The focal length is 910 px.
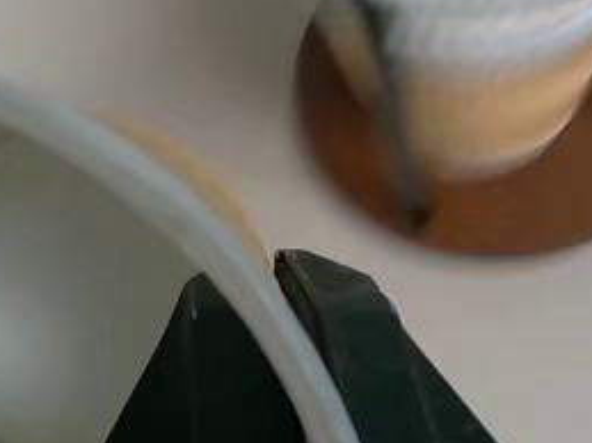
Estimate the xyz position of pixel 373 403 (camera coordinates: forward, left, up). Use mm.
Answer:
(66, -5, -13)

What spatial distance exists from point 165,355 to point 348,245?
19.3 cm

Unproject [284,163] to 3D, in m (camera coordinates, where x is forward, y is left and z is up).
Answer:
(0.271, 0.004, 0.017)

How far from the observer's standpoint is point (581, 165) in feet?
0.83

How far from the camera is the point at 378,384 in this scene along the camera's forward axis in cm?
6.8

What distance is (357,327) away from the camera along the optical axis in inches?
2.84

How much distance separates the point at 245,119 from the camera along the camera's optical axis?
27.6 centimetres

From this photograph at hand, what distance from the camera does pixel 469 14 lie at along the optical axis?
167 millimetres

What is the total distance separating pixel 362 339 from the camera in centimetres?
7.1

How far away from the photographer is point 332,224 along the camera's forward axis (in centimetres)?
26.4

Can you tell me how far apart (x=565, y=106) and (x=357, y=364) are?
0.583 ft

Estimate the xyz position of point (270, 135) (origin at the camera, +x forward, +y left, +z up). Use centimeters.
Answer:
(27.4, 0.8, 2.6)

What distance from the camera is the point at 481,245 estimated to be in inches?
9.94

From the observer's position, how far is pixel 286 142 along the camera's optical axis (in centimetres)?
27.2
